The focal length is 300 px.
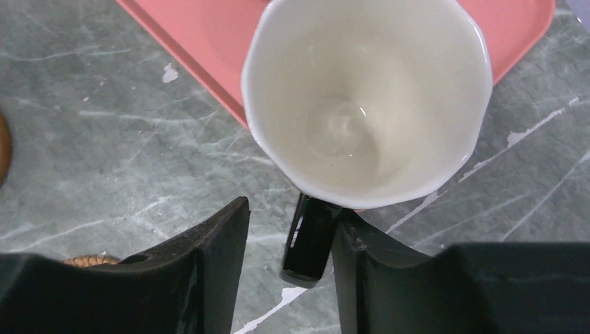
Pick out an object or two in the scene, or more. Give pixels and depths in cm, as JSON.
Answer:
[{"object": "black mug", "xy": [364, 97], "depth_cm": 13.9}]

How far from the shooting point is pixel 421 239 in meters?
0.213

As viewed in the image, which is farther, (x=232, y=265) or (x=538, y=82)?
(x=538, y=82)

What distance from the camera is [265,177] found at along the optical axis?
21.3 cm

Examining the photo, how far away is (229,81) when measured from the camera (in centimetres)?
21.2

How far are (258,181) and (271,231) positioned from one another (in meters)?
0.036

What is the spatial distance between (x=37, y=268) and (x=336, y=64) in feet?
0.405

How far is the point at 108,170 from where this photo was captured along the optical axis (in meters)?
0.212

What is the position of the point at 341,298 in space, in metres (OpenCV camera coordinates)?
(0.014, 0.046, 0.105)

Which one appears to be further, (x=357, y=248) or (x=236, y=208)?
(x=236, y=208)

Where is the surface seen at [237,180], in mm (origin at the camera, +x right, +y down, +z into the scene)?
(-44, 10, 213)

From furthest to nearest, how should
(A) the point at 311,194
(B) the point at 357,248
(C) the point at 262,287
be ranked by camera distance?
1. (C) the point at 262,287
2. (A) the point at 311,194
3. (B) the point at 357,248

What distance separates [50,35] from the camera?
0.705 feet

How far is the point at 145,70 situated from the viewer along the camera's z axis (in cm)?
21.5

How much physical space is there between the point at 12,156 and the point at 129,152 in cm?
8.2

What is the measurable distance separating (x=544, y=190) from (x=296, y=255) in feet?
0.658

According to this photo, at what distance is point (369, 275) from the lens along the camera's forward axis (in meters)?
0.063

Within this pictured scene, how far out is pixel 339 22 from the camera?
0.117 meters
